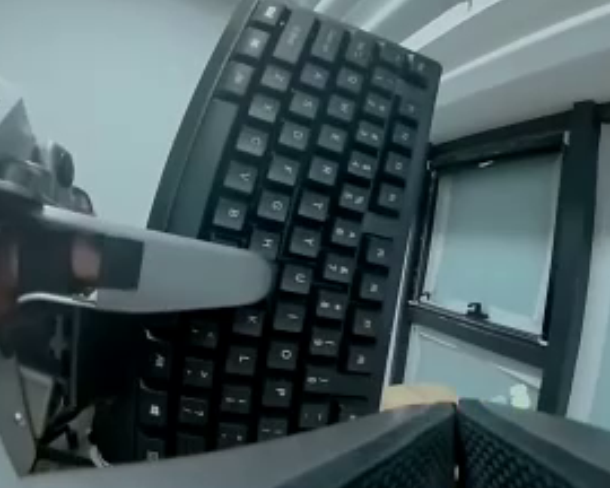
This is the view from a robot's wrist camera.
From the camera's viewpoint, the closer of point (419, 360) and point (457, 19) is point (457, 19).
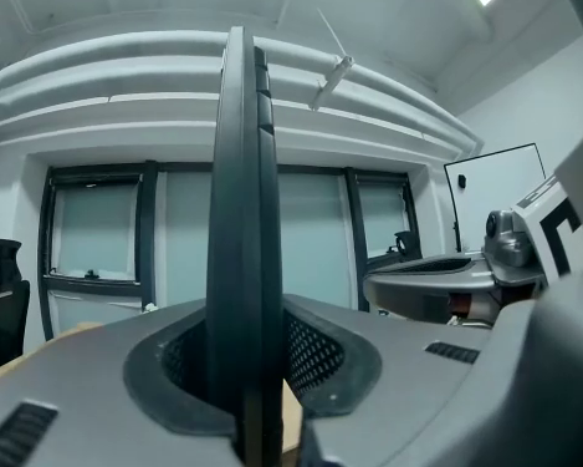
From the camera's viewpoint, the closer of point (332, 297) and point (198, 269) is point (198, 269).
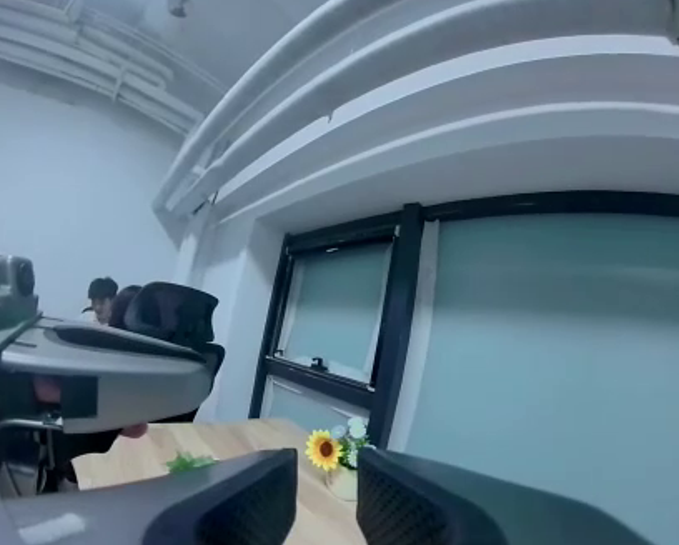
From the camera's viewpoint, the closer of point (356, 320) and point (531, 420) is point (531, 420).
